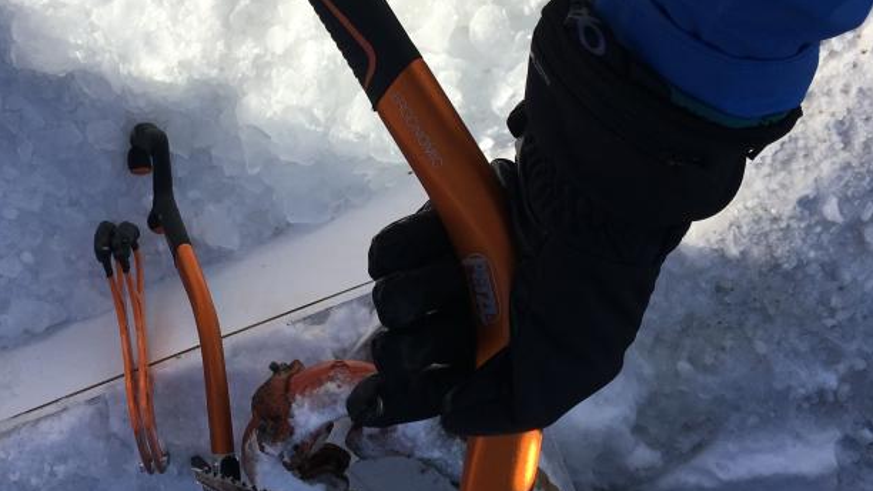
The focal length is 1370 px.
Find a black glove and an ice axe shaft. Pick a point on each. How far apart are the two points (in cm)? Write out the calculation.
Black glove: at (565, 239), depth ~ 63.7 cm
Ice axe shaft: at (357, 32), depth ~ 73.1 cm
Gap across the image ~ 14.0 cm
Depth gap = 73.1 - 63.7 = 9.4 cm
Straight-line distance = sqrt(gap across the image**2 + depth gap**2) = sqrt(14.0**2 + 9.4**2) = 16.9 cm
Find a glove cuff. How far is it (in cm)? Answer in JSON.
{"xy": [628, 123], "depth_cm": 59.9}
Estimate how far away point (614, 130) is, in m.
0.603
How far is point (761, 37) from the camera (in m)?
0.568
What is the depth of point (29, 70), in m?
0.863
